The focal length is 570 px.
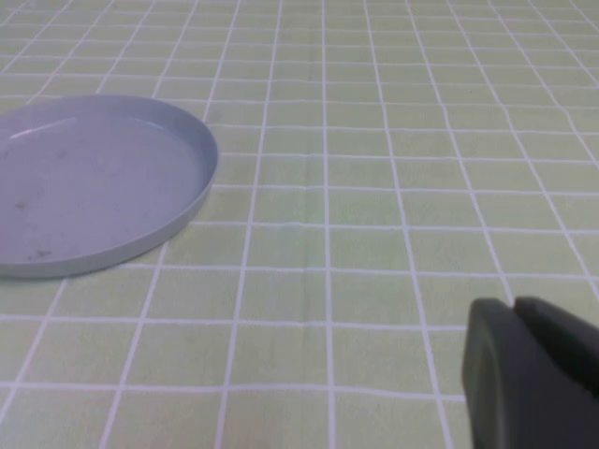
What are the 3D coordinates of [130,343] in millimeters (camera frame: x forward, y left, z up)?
(306, 89, -57)

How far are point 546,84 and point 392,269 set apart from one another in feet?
1.070

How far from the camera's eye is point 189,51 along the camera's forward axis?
2.024 feet

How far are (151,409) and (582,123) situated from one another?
43.2 cm

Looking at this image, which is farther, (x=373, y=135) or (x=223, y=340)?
(x=373, y=135)

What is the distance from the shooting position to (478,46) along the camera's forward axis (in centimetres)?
63.8

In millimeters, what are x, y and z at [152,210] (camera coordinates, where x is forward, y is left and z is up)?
(396, 101, 18)

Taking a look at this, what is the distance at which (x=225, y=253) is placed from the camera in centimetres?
36.2

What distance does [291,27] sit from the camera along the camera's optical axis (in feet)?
2.225

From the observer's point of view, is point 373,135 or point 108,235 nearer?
point 108,235

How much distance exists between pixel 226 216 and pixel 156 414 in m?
0.157

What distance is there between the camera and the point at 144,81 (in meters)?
0.558

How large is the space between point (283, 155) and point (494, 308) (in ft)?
1.173

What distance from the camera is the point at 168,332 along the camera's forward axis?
0.312 metres

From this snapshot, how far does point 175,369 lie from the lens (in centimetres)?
29.3

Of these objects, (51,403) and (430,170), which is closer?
(51,403)

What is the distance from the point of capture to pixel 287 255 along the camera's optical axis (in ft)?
1.186

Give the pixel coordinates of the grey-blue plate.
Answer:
[84,182]
